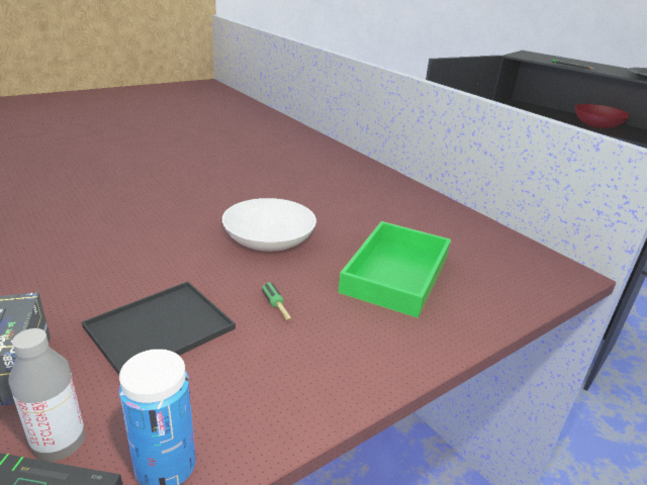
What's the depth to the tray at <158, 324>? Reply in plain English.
The tray at <158, 324> appears at a camera distance of 77.2 centimeters.

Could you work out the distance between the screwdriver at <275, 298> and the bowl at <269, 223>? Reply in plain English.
The straight-line distance between the screwdriver at <275, 298> and the bowl at <269, 223> is 27.7 centimeters.

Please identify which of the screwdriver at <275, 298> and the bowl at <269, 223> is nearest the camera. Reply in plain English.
Between the screwdriver at <275, 298> and the bowl at <269, 223>, the one that comes first in depth is the screwdriver.

